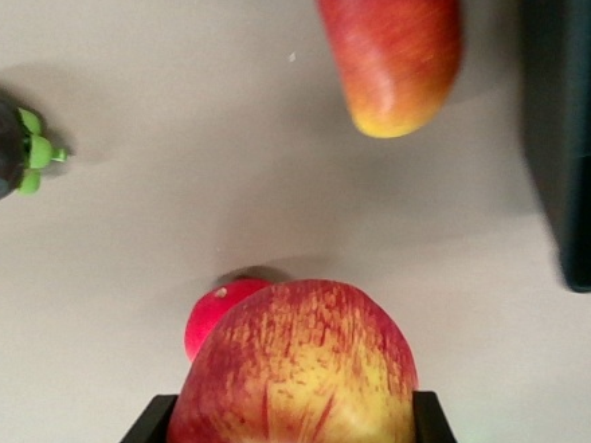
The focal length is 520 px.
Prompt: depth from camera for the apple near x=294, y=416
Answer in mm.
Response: ~127 mm

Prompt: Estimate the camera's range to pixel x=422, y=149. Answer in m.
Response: ~0.306 m

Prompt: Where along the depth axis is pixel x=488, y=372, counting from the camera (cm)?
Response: ~42.3 cm

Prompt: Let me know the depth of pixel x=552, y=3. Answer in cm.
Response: ~18.3 cm

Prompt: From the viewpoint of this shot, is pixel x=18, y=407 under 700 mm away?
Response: yes

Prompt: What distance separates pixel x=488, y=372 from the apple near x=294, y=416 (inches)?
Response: ~13.6 in

